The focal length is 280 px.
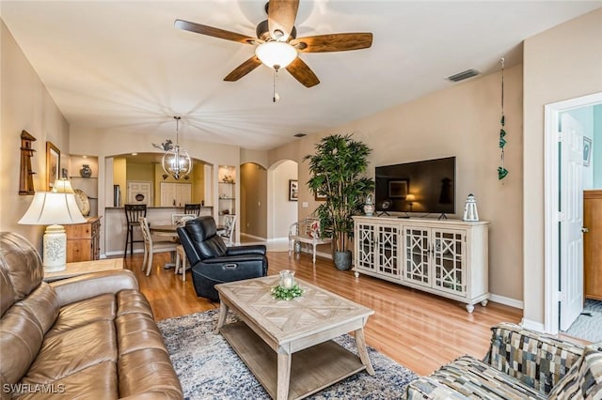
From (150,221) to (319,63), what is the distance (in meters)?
5.69

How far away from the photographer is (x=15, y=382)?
1.15 metres

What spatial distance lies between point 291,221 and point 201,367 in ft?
22.7

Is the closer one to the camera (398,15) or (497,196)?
(398,15)

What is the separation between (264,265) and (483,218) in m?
2.72

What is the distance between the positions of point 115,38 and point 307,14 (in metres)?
1.76

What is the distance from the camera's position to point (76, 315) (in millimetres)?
1853

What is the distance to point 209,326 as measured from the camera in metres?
2.70

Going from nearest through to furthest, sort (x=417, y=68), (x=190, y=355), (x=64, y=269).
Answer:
(x=190, y=355) → (x=64, y=269) → (x=417, y=68)

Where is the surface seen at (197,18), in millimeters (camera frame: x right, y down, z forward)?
(-846, -1481, 2311)

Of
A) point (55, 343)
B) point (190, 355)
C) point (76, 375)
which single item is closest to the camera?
point (76, 375)

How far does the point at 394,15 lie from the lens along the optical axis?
7.36 feet

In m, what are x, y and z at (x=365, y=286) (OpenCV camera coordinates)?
(0.91, 1.23, 4.00)

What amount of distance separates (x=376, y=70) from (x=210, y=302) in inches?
130

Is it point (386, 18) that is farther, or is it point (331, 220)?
point (331, 220)

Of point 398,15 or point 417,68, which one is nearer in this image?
point 398,15

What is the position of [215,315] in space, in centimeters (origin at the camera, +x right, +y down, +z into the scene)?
(-89, 121, 298)

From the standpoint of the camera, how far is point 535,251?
8.63 feet

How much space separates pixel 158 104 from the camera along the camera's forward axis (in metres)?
4.32

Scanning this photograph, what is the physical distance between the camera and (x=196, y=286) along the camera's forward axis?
127 inches

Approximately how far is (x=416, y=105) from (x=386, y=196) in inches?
55.6

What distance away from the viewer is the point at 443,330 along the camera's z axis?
8.70ft

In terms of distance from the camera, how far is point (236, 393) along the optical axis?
5.82 ft
